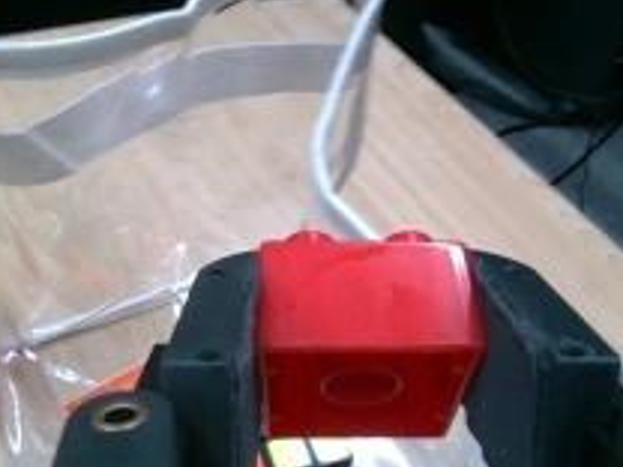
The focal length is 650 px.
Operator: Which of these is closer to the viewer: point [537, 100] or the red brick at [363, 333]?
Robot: the red brick at [363, 333]
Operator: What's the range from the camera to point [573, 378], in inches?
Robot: about 2.7 inches
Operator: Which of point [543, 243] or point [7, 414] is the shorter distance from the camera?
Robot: point [7, 414]
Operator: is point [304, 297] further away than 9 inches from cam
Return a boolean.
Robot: false
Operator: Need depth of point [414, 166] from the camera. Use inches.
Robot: about 19.6 inches
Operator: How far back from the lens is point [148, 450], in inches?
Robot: about 2.3 inches
